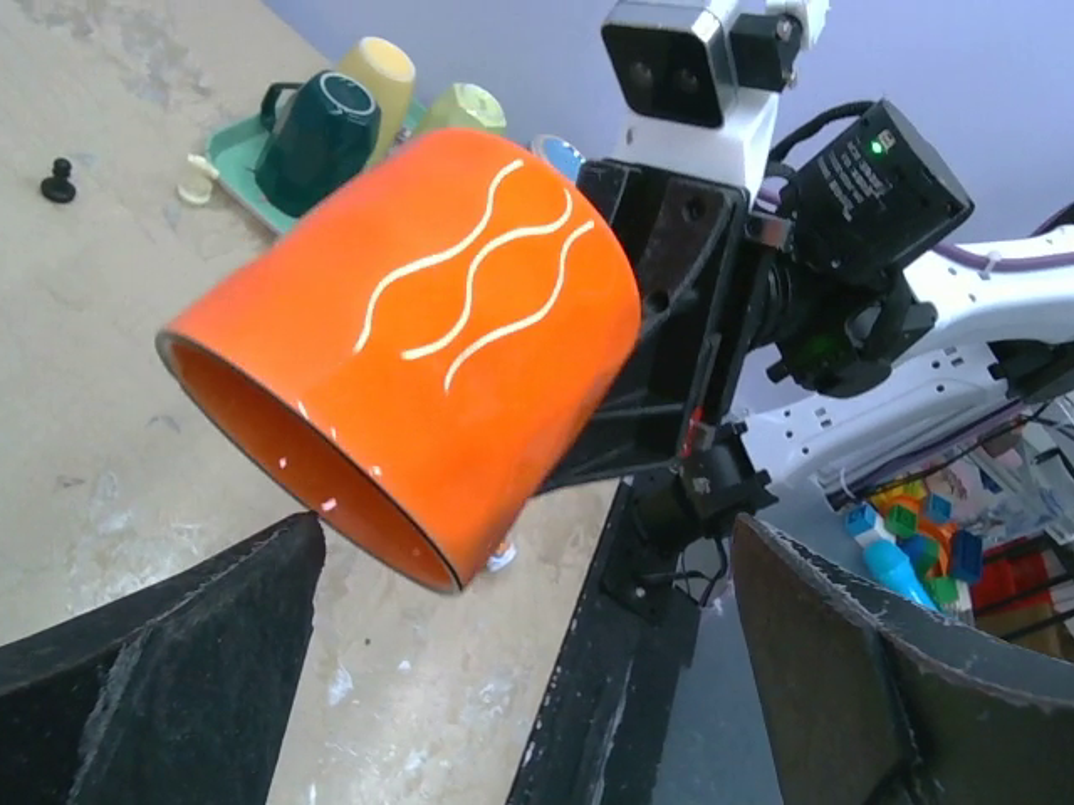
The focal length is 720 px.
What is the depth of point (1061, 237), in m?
0.437
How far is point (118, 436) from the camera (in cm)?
45.7
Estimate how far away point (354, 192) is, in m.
0.155
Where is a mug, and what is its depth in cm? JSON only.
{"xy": [430, 321], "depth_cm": 13.8}
